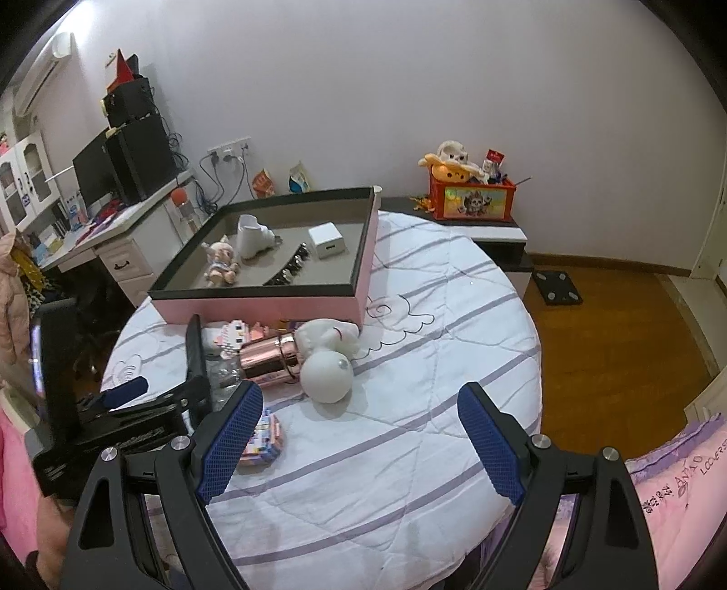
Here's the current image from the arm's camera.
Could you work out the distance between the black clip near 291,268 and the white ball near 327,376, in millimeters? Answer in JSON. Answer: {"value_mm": 191}
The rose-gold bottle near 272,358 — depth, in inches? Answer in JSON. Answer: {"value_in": 9.1}
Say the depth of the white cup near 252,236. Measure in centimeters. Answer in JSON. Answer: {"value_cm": 37.5}
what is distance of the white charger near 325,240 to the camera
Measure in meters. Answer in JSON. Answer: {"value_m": 0.367}
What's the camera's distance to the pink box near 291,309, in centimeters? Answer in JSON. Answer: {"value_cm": 27.6}
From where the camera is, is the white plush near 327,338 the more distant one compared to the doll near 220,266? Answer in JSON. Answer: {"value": false}
